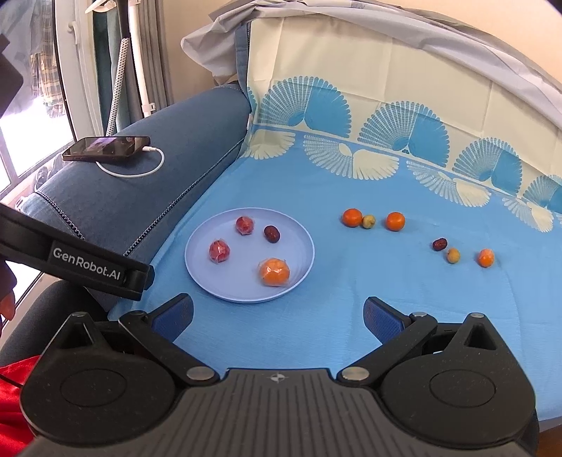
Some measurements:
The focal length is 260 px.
The dark date at pixel (439, 244) — depth? [mm]
Answer:
I'd estimate 434 mm.
The pale blue plate at pixel (224, 288) — depth? [mm]
Answer:
I'd estimate 371 mm.
The patterned cloth at pixel (386, 134) — depth? [mm]
Answer:
I'd estimate 664 mm.
The phone at pixel (106, 148) — depth? [mm]
Answer:
I'd estimate 352 mm.
The small orange at pixel (485, 257) — depth? [mm]
Answer:
I'd estimate 396 mm.
The wrapped orange at pixel (274, 271) — depth? [mm]
Answer:
I'd estimate 364 mm.
What's the camera depth reading for the yellowish fruit at pixel (368, 221)? [mm]
Answer:
Somewhere near 482 mm.
Find the true width of the wrapped orange at pixel (274, 271). [mm]
Answer:
Looks like 45 mm.
